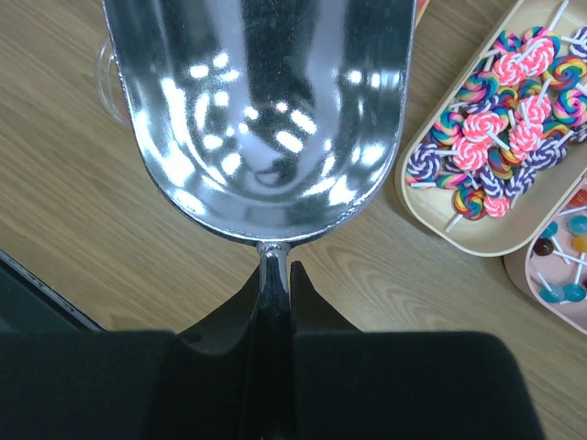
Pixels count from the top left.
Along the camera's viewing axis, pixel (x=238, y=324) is 3.3 inches out.
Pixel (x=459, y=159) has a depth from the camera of 10.1 inches.
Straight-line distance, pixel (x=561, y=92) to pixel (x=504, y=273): 5.5 inches.
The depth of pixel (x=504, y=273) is 11.3 inches.
